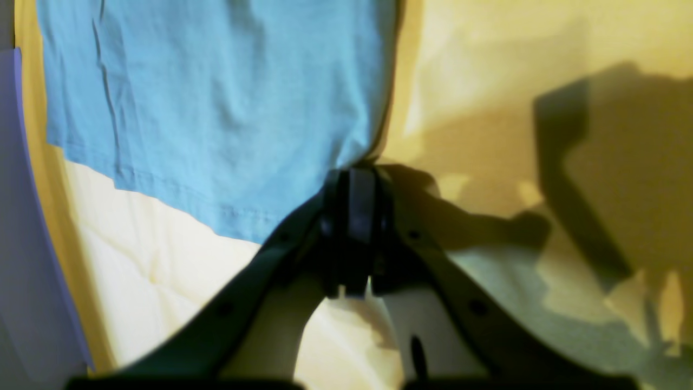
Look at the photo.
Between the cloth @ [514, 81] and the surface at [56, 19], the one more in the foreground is the cloth @ [514, 81].
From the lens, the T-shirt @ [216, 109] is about 15.2 cm away.
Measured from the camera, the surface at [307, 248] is 8.1 cm away.
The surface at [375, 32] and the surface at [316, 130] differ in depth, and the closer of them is the surface at [375, 32].
